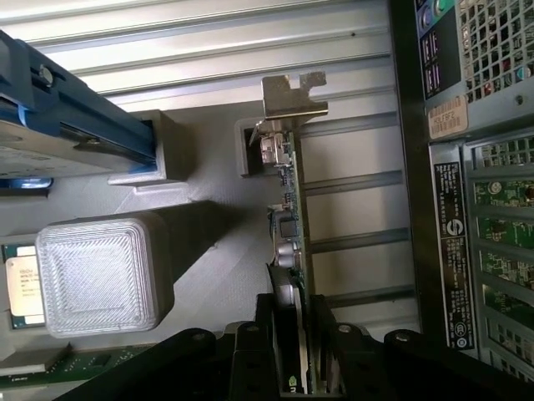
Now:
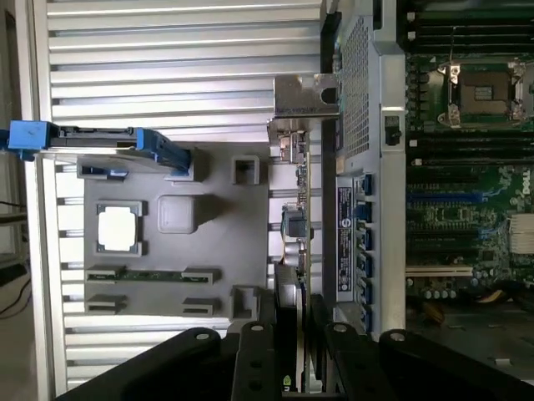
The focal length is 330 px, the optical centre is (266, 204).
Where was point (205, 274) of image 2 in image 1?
hidden
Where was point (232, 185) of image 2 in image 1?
[242, 179]
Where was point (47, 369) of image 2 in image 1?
out of view
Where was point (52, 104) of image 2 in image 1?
out of view
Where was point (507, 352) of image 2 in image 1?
out of view
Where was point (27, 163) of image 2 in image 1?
out of view
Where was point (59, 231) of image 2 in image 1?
out of view
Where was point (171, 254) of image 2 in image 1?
hidden
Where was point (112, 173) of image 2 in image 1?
[25, 184]
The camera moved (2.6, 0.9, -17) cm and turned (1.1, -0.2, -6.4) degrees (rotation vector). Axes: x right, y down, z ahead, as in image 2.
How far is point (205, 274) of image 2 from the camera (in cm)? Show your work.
Same point in image 1: hidden, so can't triangulate
Depth: about 36.6 cm
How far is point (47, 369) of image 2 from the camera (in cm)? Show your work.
Same point in image 1: out of view, so can't triangulate
Depth: about 39.9 cm
